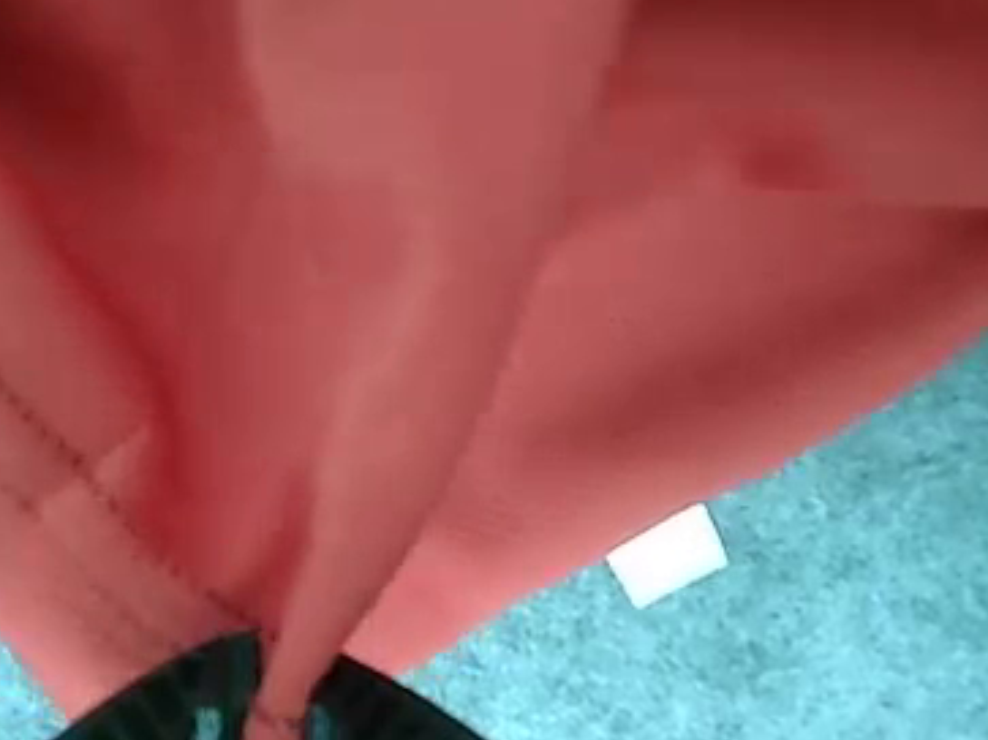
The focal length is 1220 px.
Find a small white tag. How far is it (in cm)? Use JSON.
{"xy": [679, 550], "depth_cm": 17.1}
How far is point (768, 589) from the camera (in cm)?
17.3
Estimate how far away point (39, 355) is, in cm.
14.6
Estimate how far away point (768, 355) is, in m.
0.147
